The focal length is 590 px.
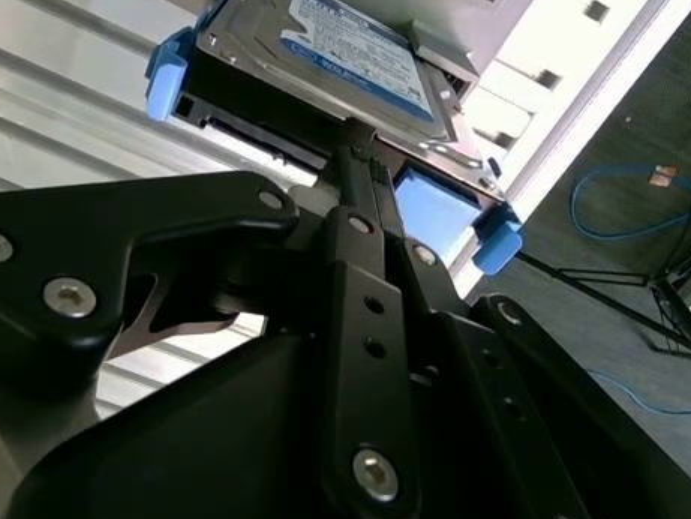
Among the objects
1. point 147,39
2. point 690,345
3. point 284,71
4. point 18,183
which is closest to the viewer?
point 284,71

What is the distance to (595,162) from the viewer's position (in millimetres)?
1243

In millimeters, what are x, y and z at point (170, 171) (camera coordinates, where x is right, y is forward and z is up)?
(-104, 343, 52)

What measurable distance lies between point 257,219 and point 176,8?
0.755ft

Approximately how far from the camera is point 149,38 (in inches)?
11.72

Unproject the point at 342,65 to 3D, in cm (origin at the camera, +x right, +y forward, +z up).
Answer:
(-0.1, 19.7, 6.6)

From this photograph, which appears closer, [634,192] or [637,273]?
[634,192]

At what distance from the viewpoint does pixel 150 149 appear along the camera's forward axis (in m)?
0.334

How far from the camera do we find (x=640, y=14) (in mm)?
299

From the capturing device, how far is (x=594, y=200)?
129.6cm

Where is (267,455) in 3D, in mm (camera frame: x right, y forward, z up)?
(-9, 71, -23)

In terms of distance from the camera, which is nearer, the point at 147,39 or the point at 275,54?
the point at 275,54

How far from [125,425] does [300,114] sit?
11.5 centimetres

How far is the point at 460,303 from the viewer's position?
119 mm

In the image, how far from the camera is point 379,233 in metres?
0.123

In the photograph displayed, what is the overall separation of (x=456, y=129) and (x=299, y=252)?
112 millimetres

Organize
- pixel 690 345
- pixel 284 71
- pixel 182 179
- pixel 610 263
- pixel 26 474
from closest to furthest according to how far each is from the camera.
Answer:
1. pixel 26 474
2. pixel 182 179
3. pixel 284 71
4. pixel 690 345
5. pixel 610 263

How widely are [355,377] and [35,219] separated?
4.9cm

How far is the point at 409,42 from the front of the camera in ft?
0.907

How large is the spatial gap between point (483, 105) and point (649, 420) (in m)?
1.643

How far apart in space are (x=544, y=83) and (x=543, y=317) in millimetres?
1240

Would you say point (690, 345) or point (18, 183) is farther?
point (690, 345)

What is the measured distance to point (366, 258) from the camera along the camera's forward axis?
111mm
